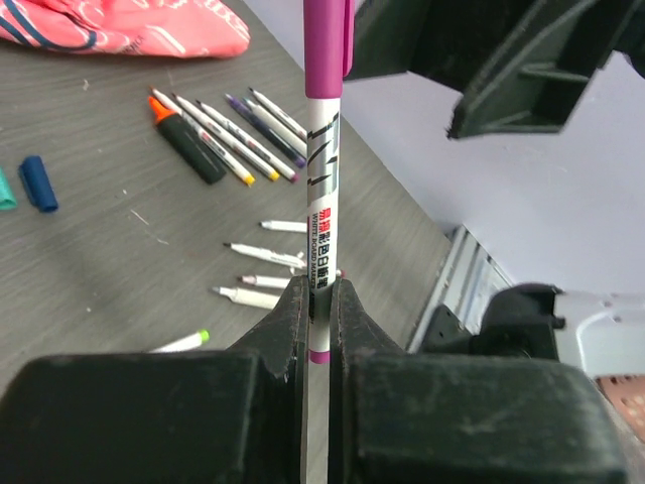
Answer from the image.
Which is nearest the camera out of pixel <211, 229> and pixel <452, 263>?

The closer one is pixel <211, 229>.

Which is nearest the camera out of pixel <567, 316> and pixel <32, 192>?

The closer one is pixel <32, 192>.

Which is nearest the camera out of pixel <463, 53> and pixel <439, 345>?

The closer one is pixel <463, 53>.

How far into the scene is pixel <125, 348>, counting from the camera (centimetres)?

Somewhere near 26.2 centimetres.

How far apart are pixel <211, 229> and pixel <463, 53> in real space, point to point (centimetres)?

24.4 centimetres

